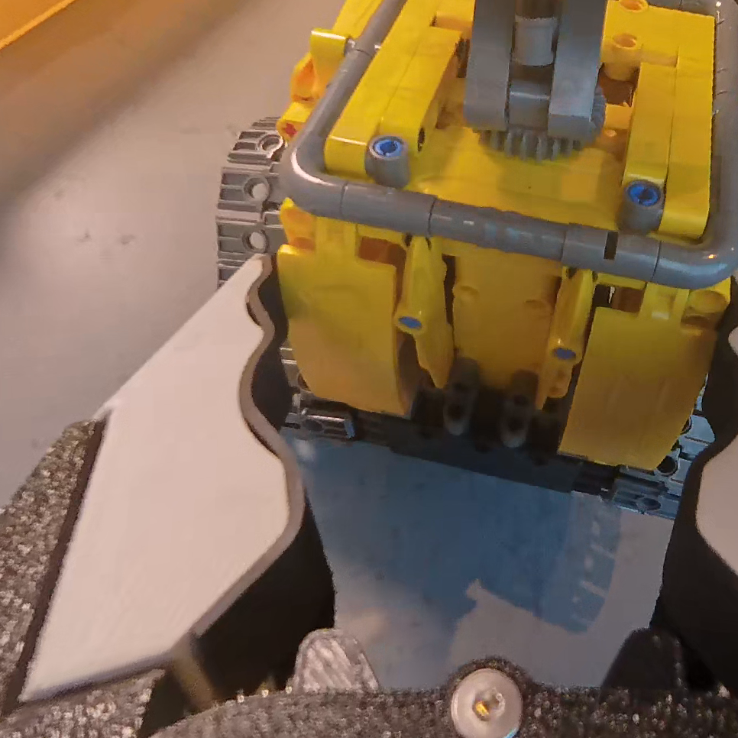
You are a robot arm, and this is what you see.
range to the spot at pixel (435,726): 5.3 centimetres
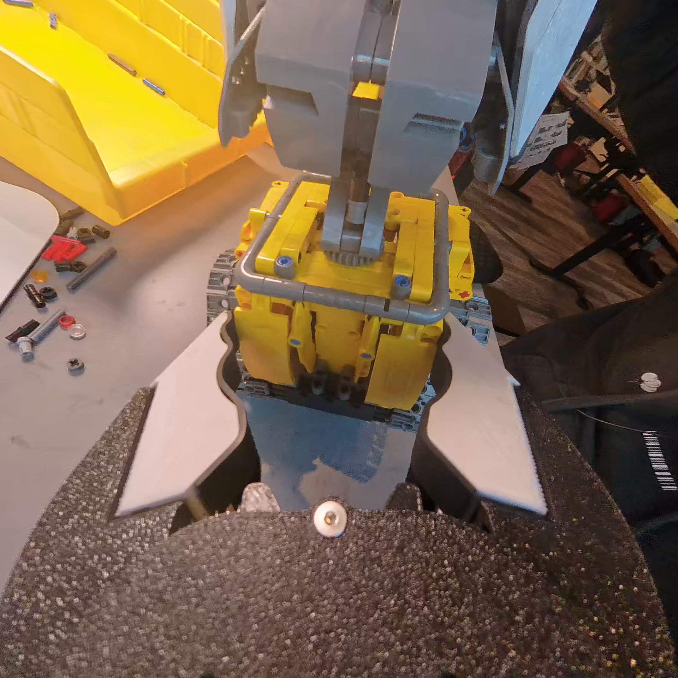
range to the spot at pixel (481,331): 14.5 centimetres
